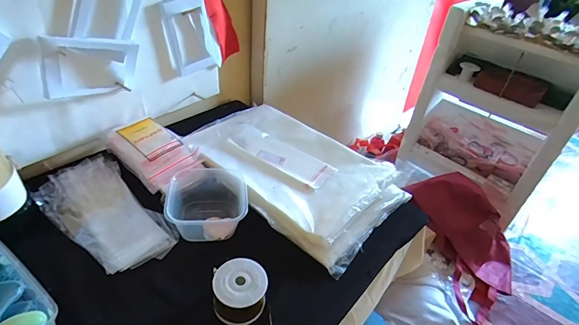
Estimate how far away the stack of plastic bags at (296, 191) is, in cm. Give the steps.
Edges: (188, 134), (341, 275)
Actual size ≈ 39.5 cm
Size in the image = √((341 - 188)² + (275 - 134)²) = 208 px
Focal length ≈ 350 px
Depth = focal length × actual size / size in the image = 350 × 39.5 / 208 = 66.5 cm
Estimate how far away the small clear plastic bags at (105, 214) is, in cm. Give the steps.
Edges: (63, 169), (143, 263)
Actual size ≈ 19.3 cm
Size in the image = √((143 - 63)² + (263 - 169)²) = 123 px
Depth = focal length × actual size / size in the image = 350 × 19.3 / 123 = 54.9 cm
